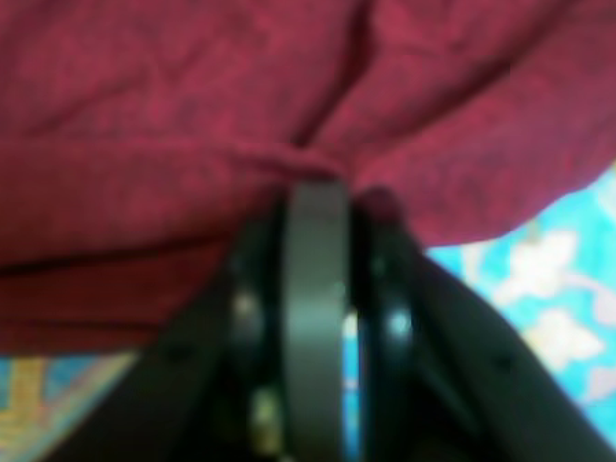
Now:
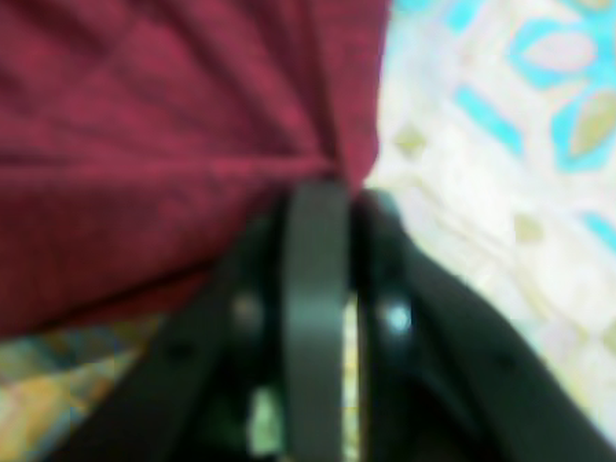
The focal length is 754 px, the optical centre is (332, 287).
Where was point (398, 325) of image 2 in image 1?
on the gripper
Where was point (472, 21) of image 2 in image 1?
out of view
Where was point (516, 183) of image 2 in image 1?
out of view
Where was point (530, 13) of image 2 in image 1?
out of view
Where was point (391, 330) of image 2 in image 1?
on the gripper
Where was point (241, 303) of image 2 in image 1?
on the gripper
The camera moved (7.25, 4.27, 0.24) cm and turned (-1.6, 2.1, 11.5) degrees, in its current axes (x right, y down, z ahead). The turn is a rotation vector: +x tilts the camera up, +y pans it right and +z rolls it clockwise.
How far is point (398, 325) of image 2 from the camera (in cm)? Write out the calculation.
Same point in image 1: it moves with the camera, so can't triangulate
Depth by eye ~ 9.1 cm
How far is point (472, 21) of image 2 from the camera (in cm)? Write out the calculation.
Same point in image 1: out of view, so can't triangulate
Depth by eye ~ 17.1 cm
